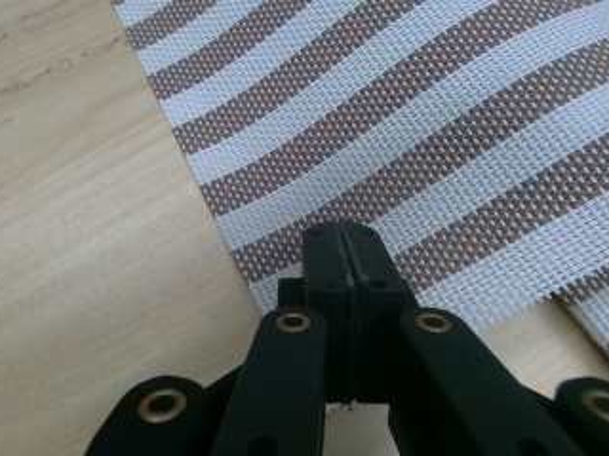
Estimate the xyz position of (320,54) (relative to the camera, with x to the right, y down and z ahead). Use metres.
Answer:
(0.005, -0.056, 0.134)

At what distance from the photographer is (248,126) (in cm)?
13.0

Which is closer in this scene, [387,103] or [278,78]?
[387,103]

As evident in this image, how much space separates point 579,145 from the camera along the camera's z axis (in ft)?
0.312

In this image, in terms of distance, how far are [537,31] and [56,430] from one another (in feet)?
0.507

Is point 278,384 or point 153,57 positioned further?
point 153,57

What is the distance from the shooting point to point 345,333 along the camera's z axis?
2.98 inches

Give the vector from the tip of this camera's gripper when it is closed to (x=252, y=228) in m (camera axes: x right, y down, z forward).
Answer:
(-0.024, -0.007, 0.005)

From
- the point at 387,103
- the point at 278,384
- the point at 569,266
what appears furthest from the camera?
the point at 387,103

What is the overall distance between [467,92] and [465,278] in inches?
1.82

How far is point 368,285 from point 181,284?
5.9 centimetres

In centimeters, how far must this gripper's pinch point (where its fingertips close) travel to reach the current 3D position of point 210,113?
6.2

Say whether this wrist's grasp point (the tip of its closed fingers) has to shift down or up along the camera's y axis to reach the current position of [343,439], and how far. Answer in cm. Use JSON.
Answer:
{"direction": "down", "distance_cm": 4.0}

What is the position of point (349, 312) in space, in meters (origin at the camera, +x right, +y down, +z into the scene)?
(0.008, 0.015, 0.075)

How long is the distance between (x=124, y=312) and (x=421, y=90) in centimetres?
9.8

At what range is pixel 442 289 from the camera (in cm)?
9.3

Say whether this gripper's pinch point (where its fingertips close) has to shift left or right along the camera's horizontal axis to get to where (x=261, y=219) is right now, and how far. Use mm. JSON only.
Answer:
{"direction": "left", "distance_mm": 21}

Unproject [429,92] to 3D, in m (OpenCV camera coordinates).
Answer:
(0.032, -0.035, 0.107)

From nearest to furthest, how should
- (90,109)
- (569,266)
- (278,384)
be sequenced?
(278,384)
(569,266)
(90,109)

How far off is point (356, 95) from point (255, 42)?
0.159 feet

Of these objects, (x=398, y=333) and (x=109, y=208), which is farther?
(x=109, y=208)

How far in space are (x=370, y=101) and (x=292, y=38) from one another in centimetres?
4.5

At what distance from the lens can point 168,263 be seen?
0.114m

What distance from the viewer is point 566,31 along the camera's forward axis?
4.04 inches

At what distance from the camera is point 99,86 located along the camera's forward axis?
135 millimetres

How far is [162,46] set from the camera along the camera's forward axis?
0.141 metres

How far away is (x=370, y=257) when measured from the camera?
8.4 centimetres
